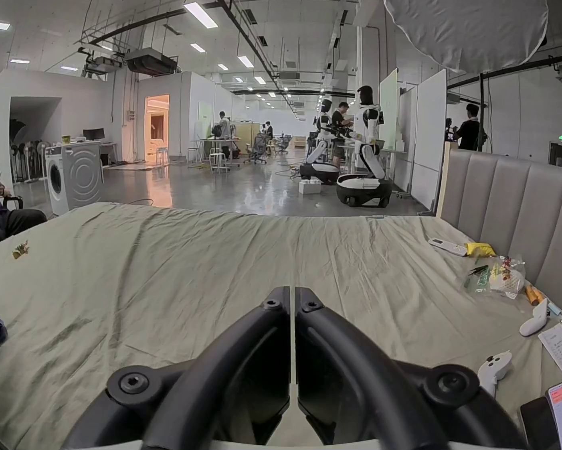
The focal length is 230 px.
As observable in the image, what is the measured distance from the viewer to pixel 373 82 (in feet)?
15.33

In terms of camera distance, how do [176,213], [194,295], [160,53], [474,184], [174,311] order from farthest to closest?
[160,53]
[176,213]
[474,184]
[194,295]
[174,311]

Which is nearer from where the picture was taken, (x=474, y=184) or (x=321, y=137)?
(x=474, y=184)

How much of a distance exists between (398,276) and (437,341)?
0.23m

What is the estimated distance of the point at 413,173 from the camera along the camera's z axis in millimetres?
3009

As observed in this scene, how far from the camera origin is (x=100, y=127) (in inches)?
210.85

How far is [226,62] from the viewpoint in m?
6.17

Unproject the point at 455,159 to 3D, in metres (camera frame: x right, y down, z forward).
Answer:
(0.779, -0.268, 0.788)

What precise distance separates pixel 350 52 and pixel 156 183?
6474mm

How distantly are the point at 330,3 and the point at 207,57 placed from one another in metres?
4.32

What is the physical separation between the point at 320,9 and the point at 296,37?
55.08 inches

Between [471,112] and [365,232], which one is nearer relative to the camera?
[365,232]

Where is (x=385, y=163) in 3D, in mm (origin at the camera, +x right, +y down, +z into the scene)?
(1942, -1109, 3799)

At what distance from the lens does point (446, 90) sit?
1724 mm

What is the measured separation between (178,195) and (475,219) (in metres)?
3.57

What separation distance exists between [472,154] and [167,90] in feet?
25.22

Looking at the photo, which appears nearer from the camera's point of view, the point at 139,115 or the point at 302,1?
the point at 302,1

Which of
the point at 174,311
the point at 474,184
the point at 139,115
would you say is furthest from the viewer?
the point at 139,115

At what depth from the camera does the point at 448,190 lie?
0.86m

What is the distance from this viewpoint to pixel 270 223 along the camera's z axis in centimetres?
92.3

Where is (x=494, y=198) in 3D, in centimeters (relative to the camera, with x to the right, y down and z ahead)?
(74.5, -6.1, 55.6)

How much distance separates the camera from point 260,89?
6.34 metres

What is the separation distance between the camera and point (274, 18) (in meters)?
4.75
